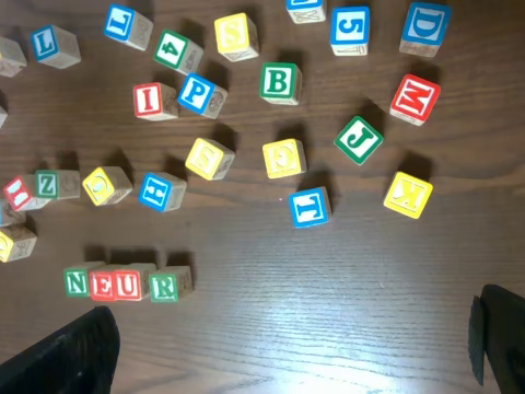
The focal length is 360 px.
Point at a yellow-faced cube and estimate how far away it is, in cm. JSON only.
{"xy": [284, 158], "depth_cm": 30.8}
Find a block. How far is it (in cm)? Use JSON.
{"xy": [418, 92], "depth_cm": 27.6}
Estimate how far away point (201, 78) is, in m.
0.321
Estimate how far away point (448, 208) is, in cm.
30.5
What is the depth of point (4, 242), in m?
0.393
